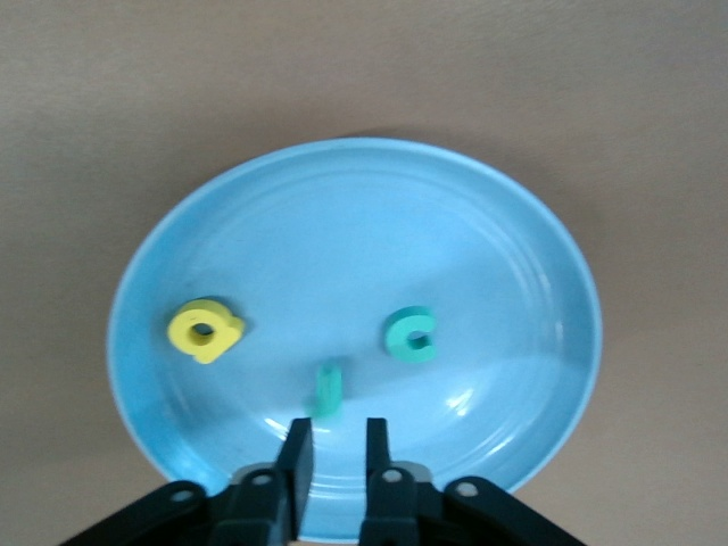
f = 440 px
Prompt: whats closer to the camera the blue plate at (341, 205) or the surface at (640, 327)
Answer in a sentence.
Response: Looking at the blue plate at (341, 205) and the surface at (640, 327), the camera sits closer to the blue plate at (341, 205).

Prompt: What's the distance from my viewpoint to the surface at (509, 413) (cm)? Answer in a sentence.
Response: From where the picture was taken, the surface at (509, 413) is about 21.0 cm away.

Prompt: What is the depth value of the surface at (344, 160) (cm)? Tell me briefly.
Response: The surface at (344, 160) is at a depth of 15.4 cm.

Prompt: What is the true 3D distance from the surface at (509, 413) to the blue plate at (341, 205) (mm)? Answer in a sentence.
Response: The Euclidean distance from the surface at (509, 413) to the blue plate at (341, 205) measures 128 mm.

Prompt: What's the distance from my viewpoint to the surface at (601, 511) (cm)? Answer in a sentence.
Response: From where the picture was taken, the surface at (601, 511) is about 26.2 cm away.

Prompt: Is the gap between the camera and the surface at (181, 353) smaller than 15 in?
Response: Yep.

